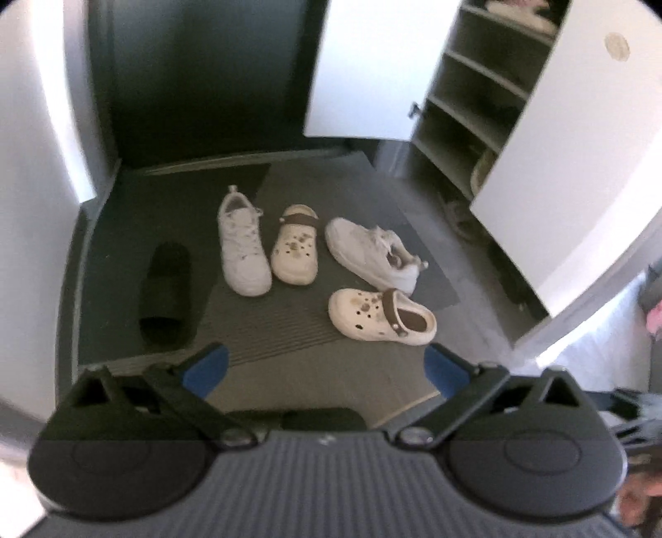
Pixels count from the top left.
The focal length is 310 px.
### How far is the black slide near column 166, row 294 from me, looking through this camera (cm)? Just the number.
57.4

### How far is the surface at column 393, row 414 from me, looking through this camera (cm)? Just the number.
58.1

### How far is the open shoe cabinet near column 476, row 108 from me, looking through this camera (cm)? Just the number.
83.3

